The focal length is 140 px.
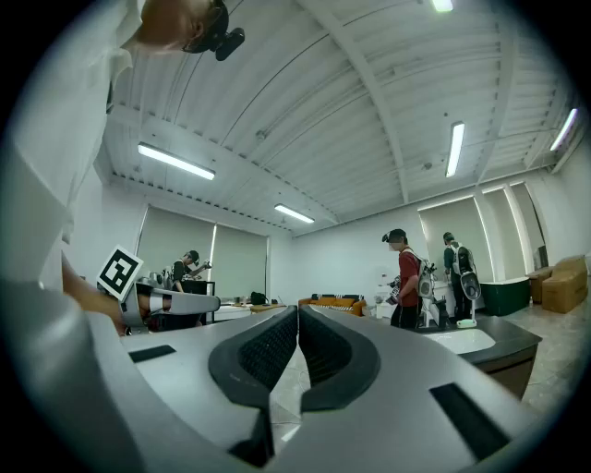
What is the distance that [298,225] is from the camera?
4.805 m

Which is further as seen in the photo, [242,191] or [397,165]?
[242,191]

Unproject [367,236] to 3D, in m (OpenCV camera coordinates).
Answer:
(1.853, 0.016, 3.484)

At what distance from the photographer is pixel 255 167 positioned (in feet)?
6.862

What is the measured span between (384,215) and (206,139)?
402.6 cm

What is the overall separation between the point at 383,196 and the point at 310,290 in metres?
3.395

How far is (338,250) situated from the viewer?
3.965 m

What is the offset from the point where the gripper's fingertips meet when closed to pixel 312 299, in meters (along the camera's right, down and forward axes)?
(0.469, 1.880, 3.912)

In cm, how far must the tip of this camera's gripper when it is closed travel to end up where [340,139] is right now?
214.5

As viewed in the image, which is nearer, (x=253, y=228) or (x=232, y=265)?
(x=232, y=265)

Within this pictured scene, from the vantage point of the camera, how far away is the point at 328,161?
2.046m

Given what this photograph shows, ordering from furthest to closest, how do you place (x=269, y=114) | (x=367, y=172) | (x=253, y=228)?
(x=253, y=228)
(x=367, y=172)
(x=269, y=114)

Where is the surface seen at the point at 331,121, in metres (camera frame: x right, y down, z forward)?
(0.410, -1.402, 1.394)

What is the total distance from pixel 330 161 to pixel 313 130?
0.620 meters

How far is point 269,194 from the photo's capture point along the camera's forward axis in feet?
9.685

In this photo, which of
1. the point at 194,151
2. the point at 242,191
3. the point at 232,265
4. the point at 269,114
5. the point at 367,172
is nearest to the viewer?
the point at 269,114

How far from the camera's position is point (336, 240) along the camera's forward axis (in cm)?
407.5

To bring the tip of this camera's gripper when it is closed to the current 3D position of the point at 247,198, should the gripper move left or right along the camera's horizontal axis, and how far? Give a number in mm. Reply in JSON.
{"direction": "left", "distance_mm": 1145}

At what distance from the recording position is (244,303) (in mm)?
3514

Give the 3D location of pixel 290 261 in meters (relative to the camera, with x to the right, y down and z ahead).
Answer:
(-0.249, 0.913, 4.917)

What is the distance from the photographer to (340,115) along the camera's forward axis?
1302 mm

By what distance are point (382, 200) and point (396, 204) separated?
14.05 inches

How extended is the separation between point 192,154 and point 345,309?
14.069 feet

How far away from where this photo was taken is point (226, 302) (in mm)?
3311

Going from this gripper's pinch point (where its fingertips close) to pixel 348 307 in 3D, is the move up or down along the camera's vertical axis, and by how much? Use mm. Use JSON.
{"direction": "down", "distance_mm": 1667}

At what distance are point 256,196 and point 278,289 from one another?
294.3 centimetres

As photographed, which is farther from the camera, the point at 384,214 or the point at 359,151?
the point at 384,214
